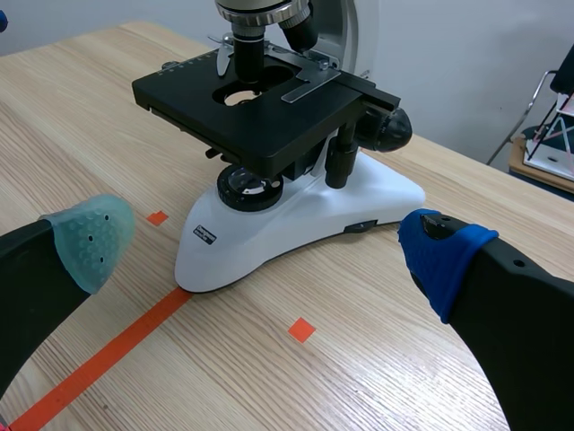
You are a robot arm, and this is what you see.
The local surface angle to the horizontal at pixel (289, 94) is 3 deg.
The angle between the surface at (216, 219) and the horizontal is 24 deg.
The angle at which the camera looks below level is 47 deg.
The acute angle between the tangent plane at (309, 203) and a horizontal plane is 36 deg.
